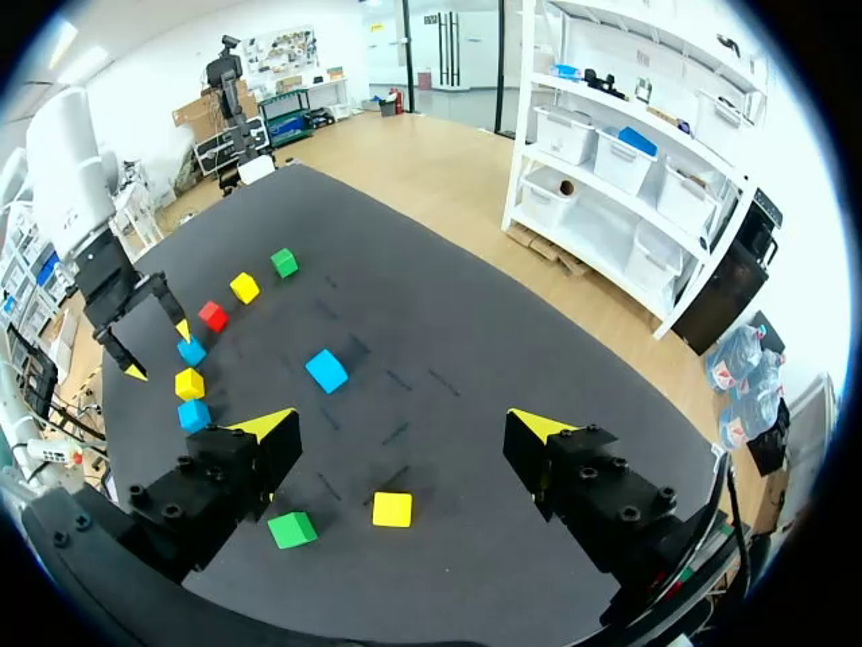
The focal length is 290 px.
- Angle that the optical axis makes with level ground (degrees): 55
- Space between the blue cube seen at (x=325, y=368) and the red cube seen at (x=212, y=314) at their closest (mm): 177
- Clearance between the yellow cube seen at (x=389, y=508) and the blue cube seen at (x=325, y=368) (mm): 120
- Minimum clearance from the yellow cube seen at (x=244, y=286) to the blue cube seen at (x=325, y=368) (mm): 173
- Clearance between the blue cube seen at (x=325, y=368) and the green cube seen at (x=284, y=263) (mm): 174
